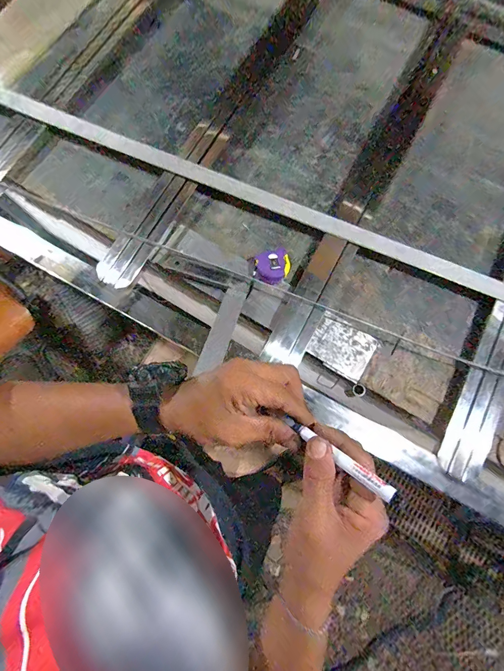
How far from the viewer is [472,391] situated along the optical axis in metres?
0.618

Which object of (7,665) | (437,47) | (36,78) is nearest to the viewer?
(7,665)

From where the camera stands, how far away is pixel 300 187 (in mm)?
754

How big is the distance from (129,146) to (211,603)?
2.886ft

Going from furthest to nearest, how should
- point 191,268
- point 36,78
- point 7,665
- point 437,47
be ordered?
point 437,47
point 36,78
point 191,268
point 7,665

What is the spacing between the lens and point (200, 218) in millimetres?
717

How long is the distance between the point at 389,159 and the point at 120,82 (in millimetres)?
695

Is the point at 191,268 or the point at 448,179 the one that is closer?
the point at 191,268

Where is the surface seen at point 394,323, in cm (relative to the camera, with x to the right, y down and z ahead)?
(30.7, -2.7, 67.7)

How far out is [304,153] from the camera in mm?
771

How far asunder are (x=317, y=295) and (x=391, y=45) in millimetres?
781

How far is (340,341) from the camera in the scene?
666 millimetres

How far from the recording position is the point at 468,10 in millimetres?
829

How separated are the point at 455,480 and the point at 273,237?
23.45 inches

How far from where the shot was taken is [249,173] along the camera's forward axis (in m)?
0.747

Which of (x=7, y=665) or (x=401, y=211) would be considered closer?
(x=7, y=665)

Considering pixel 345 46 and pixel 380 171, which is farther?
pixel 345 46

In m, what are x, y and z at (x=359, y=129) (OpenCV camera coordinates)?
(0.274, -0.525, 0.802)

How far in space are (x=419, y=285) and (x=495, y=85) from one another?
599mm

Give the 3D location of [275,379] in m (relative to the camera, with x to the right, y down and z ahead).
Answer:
(0.021, 0.039, 0.280)

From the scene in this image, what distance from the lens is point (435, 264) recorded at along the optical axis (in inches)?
26.80

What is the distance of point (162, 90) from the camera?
31.15 inches

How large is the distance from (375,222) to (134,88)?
68.0 cm
